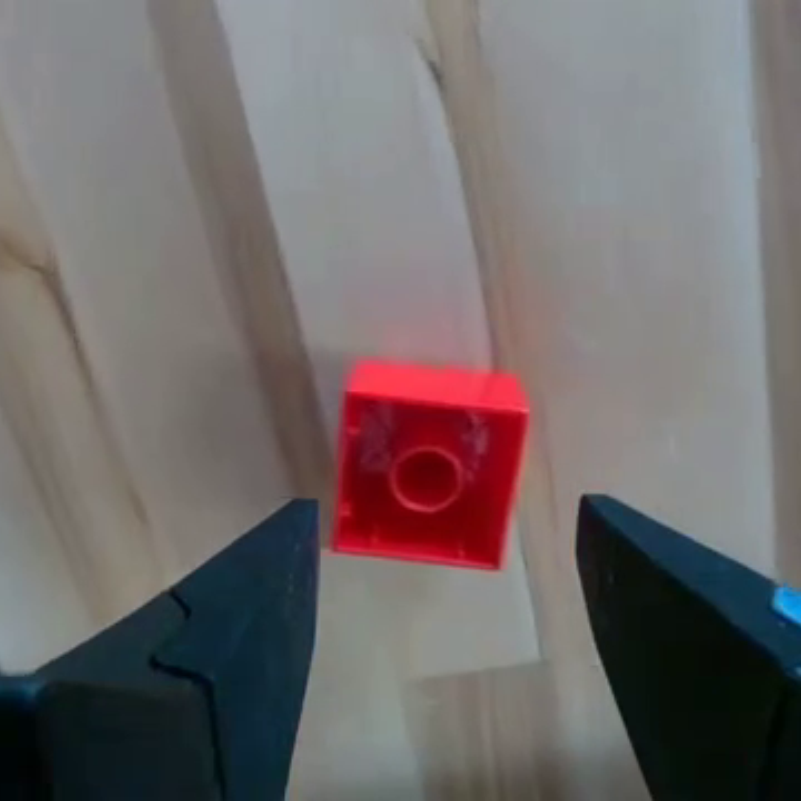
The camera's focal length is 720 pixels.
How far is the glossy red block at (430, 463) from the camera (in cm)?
12.4
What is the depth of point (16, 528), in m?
0.159
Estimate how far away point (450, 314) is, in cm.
13.9
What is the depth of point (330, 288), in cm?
13.8
